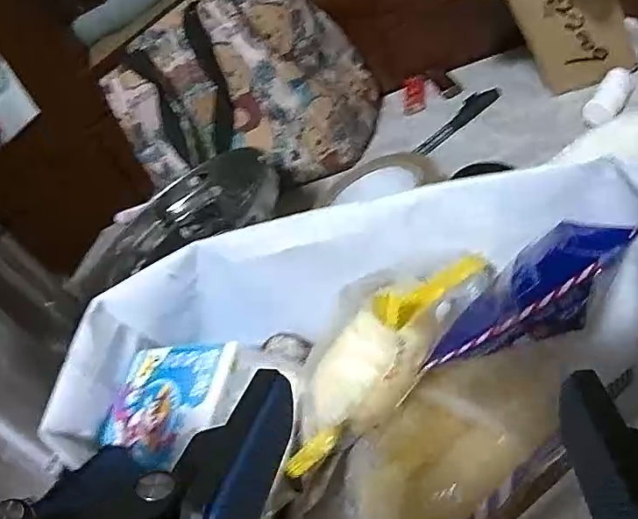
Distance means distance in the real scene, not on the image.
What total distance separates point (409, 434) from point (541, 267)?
0.080 metres

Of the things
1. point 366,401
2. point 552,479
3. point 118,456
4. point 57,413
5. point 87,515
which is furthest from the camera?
point 57,413

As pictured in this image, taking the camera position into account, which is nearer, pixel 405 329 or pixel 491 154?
pixel 405 329

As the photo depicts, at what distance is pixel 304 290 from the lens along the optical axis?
11.46 inches

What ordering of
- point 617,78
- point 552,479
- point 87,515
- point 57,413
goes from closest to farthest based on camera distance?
point 87,515
point 552,479
point 57,413
point 617,78

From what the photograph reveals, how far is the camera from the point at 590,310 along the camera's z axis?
17.7 cm

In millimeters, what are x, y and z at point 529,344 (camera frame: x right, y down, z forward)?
(77, 32, 187)

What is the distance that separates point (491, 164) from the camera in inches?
14.97

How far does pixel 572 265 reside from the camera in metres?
0.169

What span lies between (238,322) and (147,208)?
10.16 inches

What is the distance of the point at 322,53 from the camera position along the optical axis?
505 millimetres

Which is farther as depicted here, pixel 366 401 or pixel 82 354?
pixel 82 354

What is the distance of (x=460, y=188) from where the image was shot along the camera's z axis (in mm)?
217

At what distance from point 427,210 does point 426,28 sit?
1.306 feet

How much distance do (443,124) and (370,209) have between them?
0.281 meters

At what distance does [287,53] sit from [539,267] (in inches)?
14.70

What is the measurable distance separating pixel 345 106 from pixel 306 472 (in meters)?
0.381

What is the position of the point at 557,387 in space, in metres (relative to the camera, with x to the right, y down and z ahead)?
(0.079, 0.044, 0.166)

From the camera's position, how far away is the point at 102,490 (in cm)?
17.1

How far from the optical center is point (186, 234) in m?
0.499

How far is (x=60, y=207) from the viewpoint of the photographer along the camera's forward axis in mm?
870

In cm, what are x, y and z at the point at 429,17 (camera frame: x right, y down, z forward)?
(11.3, -26.4, 53.9)

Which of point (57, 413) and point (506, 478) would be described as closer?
point (506, 478)
